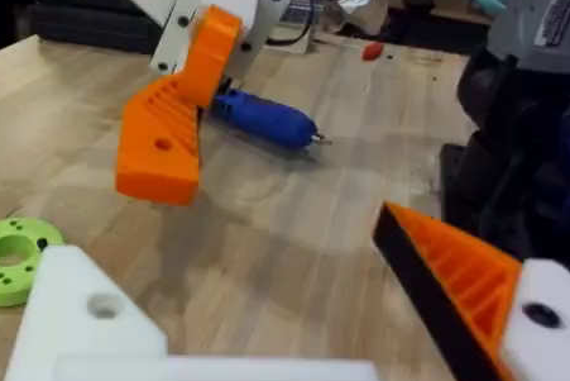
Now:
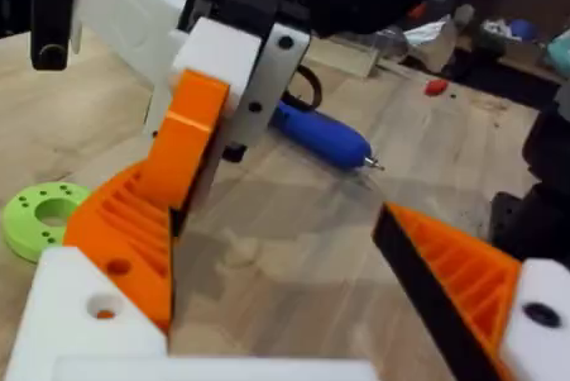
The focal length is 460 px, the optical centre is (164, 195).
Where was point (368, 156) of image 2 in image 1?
[314, 133]
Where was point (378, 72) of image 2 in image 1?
[315, 47]
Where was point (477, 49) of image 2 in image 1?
[409, 6]
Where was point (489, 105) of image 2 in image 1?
[425, 60]
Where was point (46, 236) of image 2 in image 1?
[0, 277]
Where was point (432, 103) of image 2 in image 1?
[371, 67]
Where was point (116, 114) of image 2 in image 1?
[61, 136]
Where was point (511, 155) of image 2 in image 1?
[451, 105]
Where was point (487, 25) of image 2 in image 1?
out of view
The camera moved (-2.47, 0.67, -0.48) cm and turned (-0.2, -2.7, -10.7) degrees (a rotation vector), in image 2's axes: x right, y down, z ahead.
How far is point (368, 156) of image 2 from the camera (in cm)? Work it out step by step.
Same point in image 1: (314, 133)
Lens distortion: small
Without the rotation = (314, 133) rotated by (0.2, 2.7, 10.7) degrees = (348, 162)
Disparity in x = 348 - 368 = -20 px
Pixels from centre = 348 - 164 = 184 px
Depth = (focal length · move right - pixels from centre · move ahead) / disparity = (460 · (-2.47) - 184 · (-0.48)) / (-20) = (-1136.2 - (-88.32)) / (-20) = -1047.88 / (-20) = 52.4 cm
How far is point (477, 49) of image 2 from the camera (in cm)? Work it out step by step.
Same point in image 1: (409, 6)
Lens distortion: small
Without the rotation = (409, 6) rotated by (0.2, 2.7, 10.7) degrees = (470, 51)
Disparity in x = 470 - 477 = -7 px, too small to triangulate
Depth ≈ 170.6 cm
